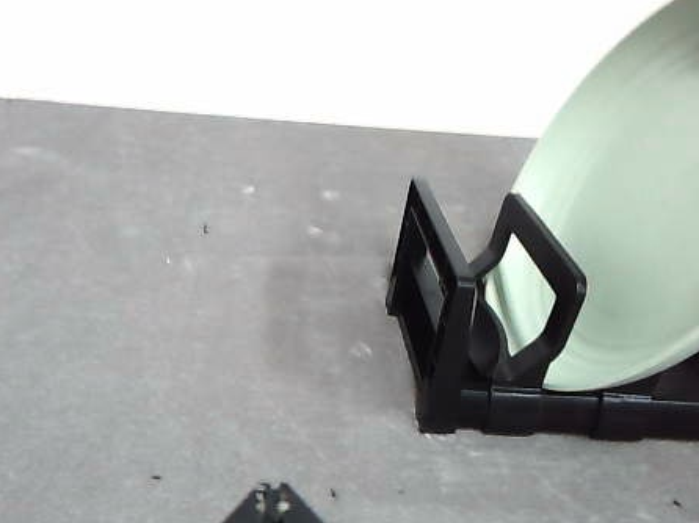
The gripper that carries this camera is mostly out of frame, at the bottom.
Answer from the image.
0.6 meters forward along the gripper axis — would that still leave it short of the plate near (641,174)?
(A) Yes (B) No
B
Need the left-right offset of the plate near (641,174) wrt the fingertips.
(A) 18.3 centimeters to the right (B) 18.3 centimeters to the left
A
